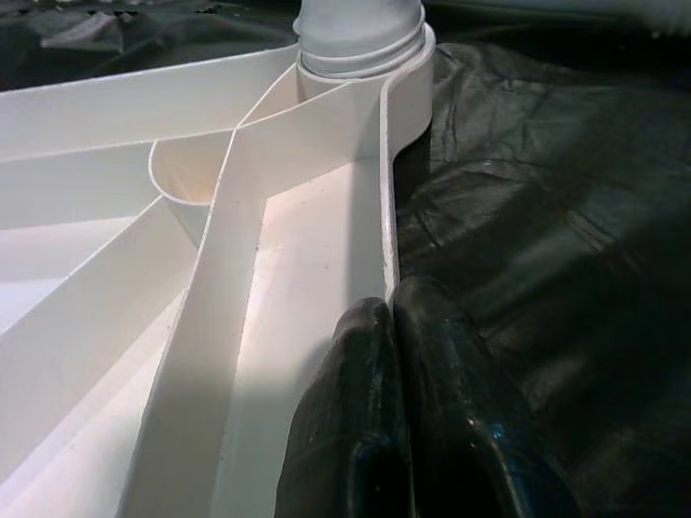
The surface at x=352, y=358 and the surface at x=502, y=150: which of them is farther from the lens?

The surface at x=502, y=150

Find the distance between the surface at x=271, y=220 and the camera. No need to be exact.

195 mm

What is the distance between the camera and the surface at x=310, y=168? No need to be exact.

206 mm

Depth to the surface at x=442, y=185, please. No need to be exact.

201 mm

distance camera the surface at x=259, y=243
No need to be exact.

187 mm

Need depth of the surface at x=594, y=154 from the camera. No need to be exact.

199 mm

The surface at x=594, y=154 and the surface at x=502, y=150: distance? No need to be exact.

41 mm

